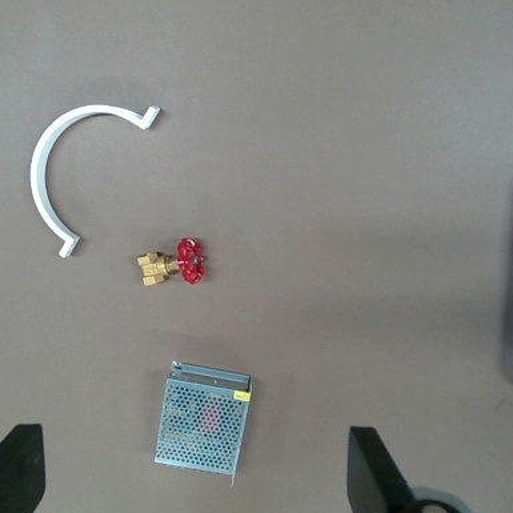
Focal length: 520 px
A vertical line starts at the photo's centre and slides sideways. To cross the red-handled brass valve before reaching a side edge, which way should it slide, left or right?
Answer:
Left
Taking max over x of the image's centre point and the red-handled brass valve, which would be picked, the object or the centre?
Answer:
The centre
